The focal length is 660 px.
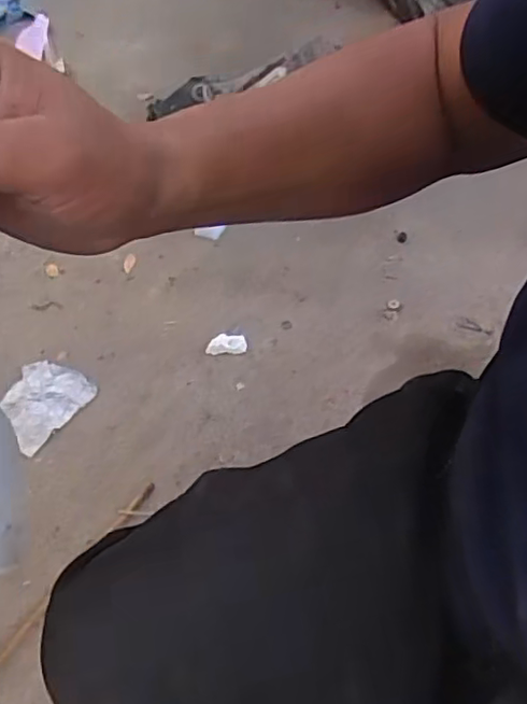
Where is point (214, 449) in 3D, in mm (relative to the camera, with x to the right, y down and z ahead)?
(-74, 146, 988)

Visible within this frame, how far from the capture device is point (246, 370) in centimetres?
107.5

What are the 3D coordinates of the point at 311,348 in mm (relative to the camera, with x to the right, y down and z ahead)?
(77, -6, 1077)

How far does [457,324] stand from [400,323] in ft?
0.303

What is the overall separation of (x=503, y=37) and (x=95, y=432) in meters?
0.814

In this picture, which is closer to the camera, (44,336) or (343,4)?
(44,336)

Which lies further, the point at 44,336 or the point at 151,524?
the point at 44,336

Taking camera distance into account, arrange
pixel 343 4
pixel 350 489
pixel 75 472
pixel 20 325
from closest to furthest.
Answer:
pixel 350 489 < pixel 75 472 < pixel 20 325 < pixel 343 4

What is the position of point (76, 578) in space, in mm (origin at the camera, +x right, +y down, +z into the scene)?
(-137, 166, 479)

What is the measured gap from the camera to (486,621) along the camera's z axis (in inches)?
16.36

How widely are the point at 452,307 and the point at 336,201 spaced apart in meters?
0.785

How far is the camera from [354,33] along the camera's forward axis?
66.05 inches

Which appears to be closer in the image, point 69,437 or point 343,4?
point 69,437

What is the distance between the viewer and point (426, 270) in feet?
3.907

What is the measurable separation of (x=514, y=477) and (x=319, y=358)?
2.391 feet

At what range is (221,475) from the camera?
0.531 m

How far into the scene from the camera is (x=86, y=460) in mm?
985

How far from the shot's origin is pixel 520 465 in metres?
0.329

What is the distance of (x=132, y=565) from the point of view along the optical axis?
18.73 inches

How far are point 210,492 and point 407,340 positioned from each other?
0.653 metres

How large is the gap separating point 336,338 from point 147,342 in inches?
12.58

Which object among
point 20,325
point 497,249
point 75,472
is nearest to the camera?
point 75,472

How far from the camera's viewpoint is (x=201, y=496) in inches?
20.38
